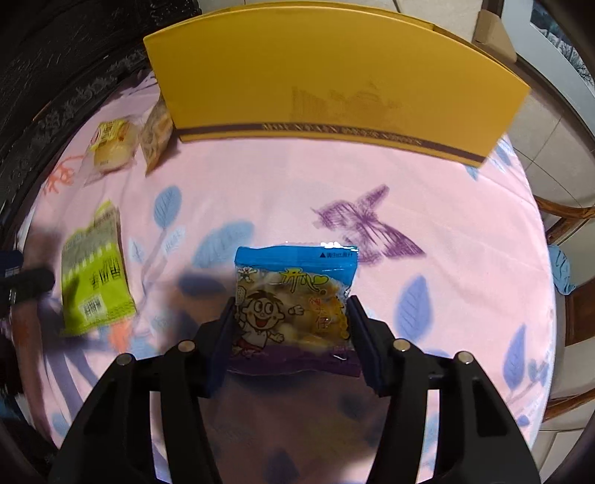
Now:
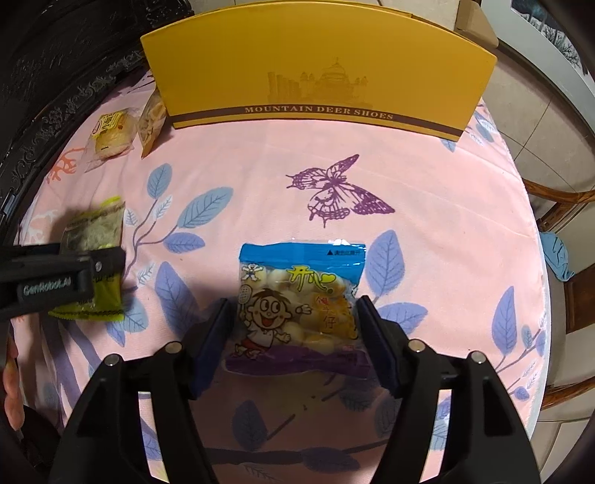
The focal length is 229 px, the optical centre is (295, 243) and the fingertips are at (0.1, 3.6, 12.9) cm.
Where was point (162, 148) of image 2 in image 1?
[169, 166]
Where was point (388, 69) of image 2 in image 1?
[425, 93]
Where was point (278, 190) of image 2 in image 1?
[303, 226]
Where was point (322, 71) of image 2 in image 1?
[354, 90]
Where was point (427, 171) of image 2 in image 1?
[453, 204]
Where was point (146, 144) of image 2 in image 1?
[150, 161]
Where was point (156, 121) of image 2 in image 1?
[161, 137]
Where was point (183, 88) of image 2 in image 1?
[192, 99]
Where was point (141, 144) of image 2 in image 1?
[145, 160]
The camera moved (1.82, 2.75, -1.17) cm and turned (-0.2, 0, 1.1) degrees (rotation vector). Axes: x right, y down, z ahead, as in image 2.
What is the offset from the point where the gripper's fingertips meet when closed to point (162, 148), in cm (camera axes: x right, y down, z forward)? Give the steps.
Same point in image 1: (169, 166)
Lens distortion: too large to triangulate
Estimated depth: about 19.5 cm
Right of the camera: about -13.9 cm
Down from the camera: about -10.0 cm
Offset = (right, down, depth) - fingertips = (-13.9, -10.0, 19.5) - (0.1, 3.6, 12.9) = (-14.0, -13.6, 6.6) cm
Is that point where the fingertips would close? no
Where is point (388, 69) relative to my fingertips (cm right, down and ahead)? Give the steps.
Same point in image 1: (425, 93)
Lens distortion: too large to triangulate
Estimated depth: about 13.9 cm
Right of the camera: about 7.9 cm
Down from the camera: about -14.6 cm
Offset = (right, down, depth) - fingertips = (7.9, -14.6, 13.9) - (0.1, 3.6, 12.9) = (7.8, -18.2, 1.0) cm
Is that point where the fingertips would close? no
